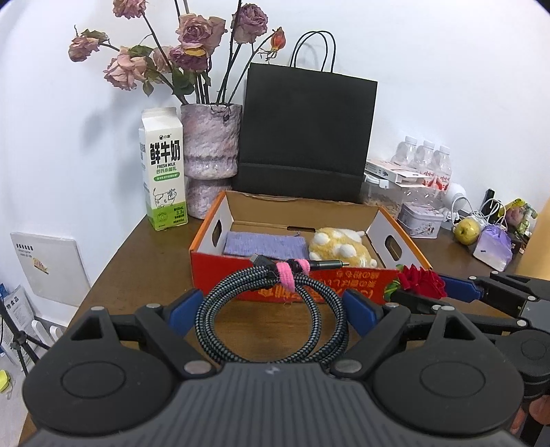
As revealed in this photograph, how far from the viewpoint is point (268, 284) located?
16.3 centimetres

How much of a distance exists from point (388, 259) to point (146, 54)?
0.587m

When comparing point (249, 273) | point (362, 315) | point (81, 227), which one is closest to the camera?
point (362, 315)

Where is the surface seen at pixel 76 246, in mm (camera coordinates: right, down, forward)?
(-657, 58, 667)

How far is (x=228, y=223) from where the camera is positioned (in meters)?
0.488

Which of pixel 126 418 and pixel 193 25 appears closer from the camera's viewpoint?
pixel 126 418

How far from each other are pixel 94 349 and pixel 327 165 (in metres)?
0.492

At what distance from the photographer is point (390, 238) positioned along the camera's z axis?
0.438 metres

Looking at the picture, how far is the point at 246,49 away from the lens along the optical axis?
0.468 m

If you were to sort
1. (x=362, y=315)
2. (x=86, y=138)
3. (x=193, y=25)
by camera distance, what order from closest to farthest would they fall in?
(x=362, y=315) < (x=193, y=25) < (x=86, y=138)

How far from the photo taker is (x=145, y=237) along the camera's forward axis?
1.470ft

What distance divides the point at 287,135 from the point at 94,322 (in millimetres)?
457

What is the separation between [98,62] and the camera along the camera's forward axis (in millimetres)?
434

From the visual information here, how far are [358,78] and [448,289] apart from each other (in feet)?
1.347

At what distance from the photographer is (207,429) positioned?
0.037m

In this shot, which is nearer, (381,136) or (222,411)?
(222,411)

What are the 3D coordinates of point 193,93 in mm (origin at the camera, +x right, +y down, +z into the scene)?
(-149, -253, 414)

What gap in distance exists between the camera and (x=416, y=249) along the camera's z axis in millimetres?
352

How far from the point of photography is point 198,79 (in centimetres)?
38.5

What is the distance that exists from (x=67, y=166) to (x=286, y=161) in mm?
629

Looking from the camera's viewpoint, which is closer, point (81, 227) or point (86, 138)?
point (86, 138)

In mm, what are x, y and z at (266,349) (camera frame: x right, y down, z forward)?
(-8, 134, 266)

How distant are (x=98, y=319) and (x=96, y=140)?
66.6cm
